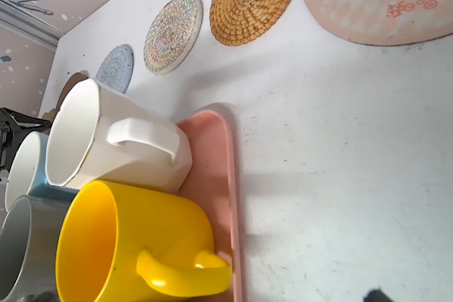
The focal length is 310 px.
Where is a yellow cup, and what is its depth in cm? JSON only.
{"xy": [135, 240], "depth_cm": 19.1}
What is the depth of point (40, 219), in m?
0.250
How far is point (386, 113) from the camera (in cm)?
19.8
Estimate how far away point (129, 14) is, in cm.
50.5
